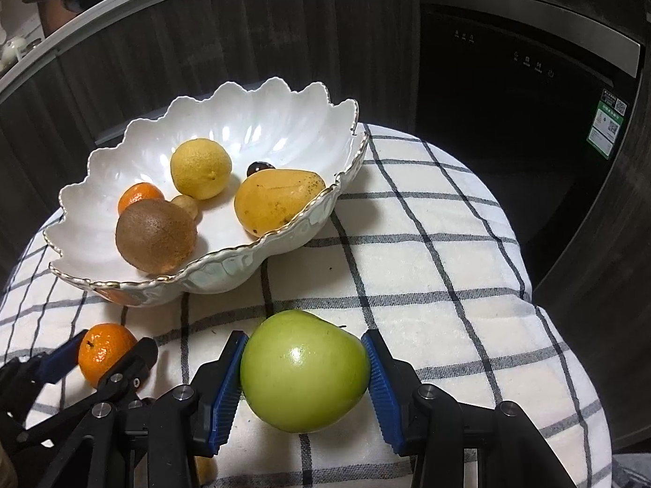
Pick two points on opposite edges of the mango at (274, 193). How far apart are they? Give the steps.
True size ≈ 5.4 cm
Edge pixels: (241, 224), (300, 170)
Size in the image = √((300 - 241)² + (224 - 170)²) = 80 px
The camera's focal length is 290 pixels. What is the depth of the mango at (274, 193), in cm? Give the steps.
Distance from the camera = focal length · true size / size in the image = 290 · 5.4 / 80 = 19.6 cm
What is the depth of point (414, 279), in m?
0.19
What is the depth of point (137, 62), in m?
0.54
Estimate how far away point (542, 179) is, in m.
0.36
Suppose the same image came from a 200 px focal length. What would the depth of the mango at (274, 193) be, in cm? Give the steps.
Distance from the camera = focal length · true size / size in the image = 200 · 5.4 / 80 = 13.5 cm
